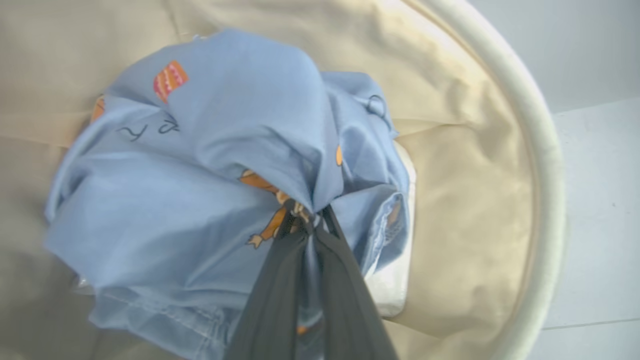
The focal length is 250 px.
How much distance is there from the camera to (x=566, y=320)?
42.0 centimetres

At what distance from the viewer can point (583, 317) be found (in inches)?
16.05
